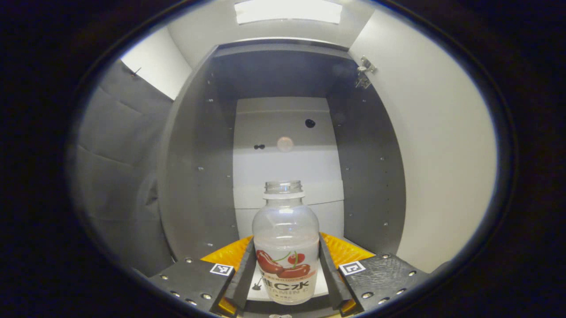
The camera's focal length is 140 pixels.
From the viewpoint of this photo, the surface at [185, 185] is one hundred seventy-six millimetres away.
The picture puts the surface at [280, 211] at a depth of one hundred eighteen millimetres.
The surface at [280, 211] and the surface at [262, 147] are three hundred sixty-one millimetres apart.
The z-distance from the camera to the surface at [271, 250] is one hundred two millimetres.
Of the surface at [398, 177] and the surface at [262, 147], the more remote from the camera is the surface at [262, 147].
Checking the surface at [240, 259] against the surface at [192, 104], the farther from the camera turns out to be the surface at [192, 104].
